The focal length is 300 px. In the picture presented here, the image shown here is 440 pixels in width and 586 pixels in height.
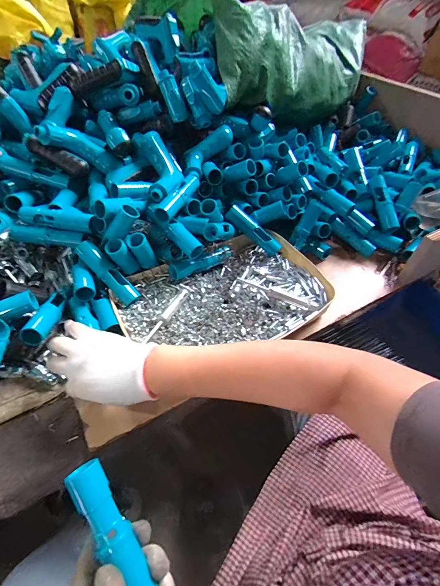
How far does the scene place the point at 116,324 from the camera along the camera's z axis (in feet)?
1.453

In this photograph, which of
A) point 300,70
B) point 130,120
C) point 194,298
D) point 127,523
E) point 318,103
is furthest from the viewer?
point 318,103

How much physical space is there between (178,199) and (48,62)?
42.8 cm

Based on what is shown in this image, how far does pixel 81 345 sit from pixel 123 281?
15.0 centimetres

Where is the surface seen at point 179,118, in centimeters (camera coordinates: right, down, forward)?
(-7.6, -32.5, 55.4)

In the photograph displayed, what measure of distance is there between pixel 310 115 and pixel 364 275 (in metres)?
0.436

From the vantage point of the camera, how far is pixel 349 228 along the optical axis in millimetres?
626

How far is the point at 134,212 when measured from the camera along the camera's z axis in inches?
18.03

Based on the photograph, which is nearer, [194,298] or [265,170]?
[194,298]

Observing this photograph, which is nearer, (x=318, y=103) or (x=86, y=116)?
(x=86, y=116)

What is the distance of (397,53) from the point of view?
2077 millimetres

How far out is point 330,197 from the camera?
0.600 m

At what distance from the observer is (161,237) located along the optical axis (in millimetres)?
502

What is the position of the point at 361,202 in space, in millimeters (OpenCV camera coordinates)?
(301, -192, 630)

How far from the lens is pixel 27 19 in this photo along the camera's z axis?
1.795m

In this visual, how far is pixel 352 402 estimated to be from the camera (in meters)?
0.283

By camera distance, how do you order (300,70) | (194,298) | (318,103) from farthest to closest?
(318,103) > (300,70) > (194,298)

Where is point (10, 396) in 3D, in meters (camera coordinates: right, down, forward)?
(-0.293, 0.145, 0.415)

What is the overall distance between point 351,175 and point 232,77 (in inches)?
12.72

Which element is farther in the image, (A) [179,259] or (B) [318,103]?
(B) [318,103]

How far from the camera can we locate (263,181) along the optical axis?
591mm

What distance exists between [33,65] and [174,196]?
42.1 centimetres

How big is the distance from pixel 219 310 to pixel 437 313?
528mm
